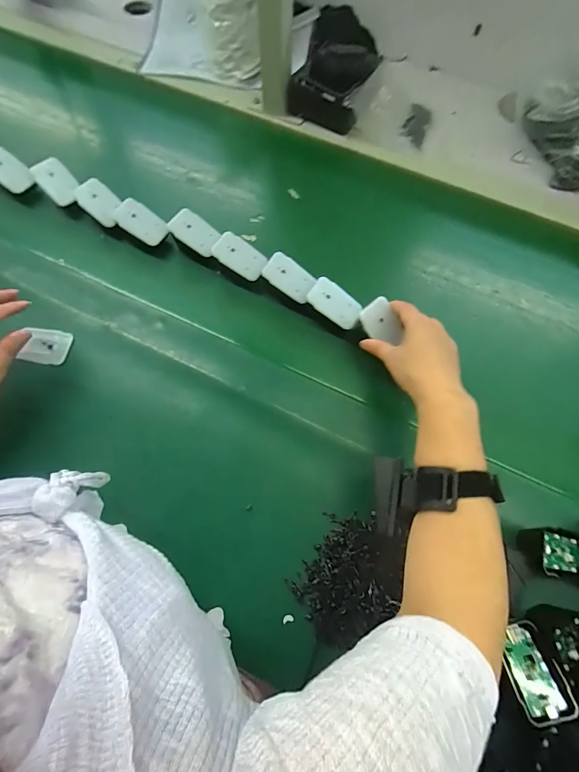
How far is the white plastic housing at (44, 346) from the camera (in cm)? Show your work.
Opposite edges: (15, 357), (73, 336)
Real size ≈ 7.5 cm
Size in pixels = sqrt((73 - 15)^2 + (357 - 336)^2) = 62 px
Focal length ≈ 360 px
Distance = focal length * real size / size in pixels = 360 * 7.5 / 62 = 43.5 cm
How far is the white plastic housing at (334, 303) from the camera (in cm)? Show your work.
Opposite edges: (312, 287), (358, 320)
Real size ≈ 7.2 cm
Size in pixels = sqrt((358 - 312)^2 + (320 - 287)^2) = 57 px
Distance = focal length * real size / size in pixels = 360 * 7.2 / 57 = 45.5 cm
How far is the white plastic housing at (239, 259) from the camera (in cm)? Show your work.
Opposite edges: (216, 241), (261, 273)
Real size ≈ 7.3 cm
Size in pixels = sqrt((261 - 216)^2 + (273 - 241)^2) = 55 px
Distance = focal length * real size / size in pixels = 360 * 7.3 / 55 = 47.8 cm
